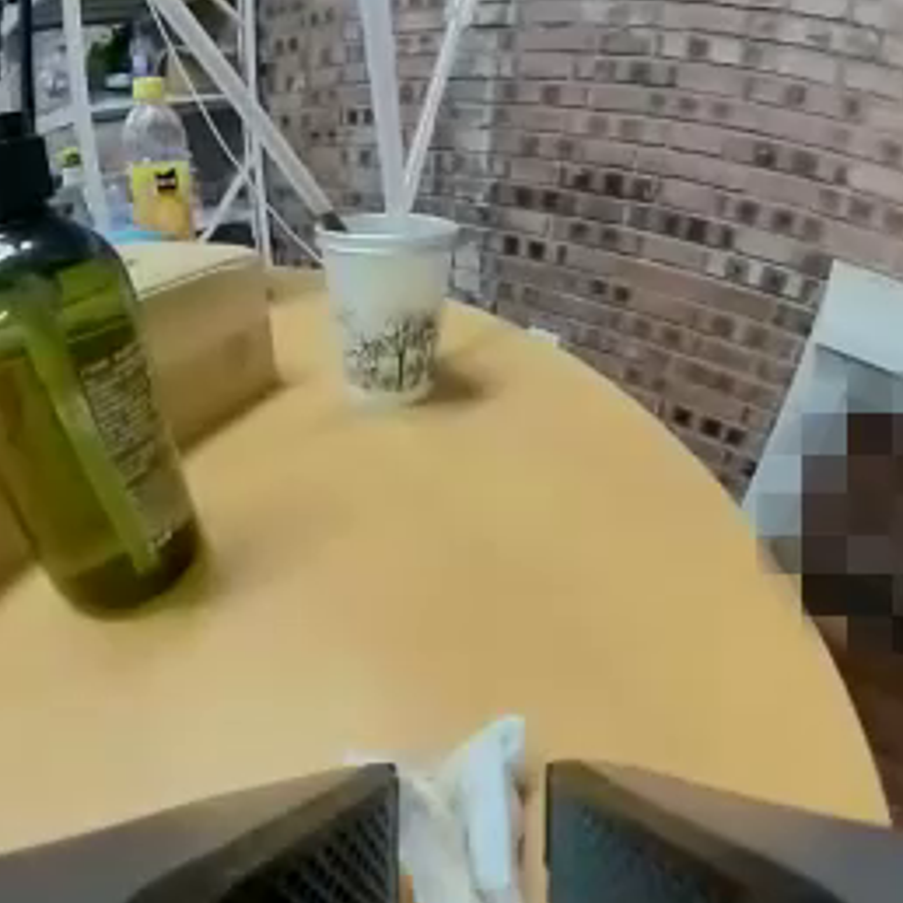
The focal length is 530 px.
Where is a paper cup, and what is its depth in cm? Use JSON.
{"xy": [386, 313], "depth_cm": 26.0}
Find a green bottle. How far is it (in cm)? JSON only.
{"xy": [64, 414], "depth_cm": 12.9}
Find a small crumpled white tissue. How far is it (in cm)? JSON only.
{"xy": [467, 852], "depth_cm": 11.3}
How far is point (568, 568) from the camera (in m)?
0.206
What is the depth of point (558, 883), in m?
0.098
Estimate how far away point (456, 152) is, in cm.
124.1
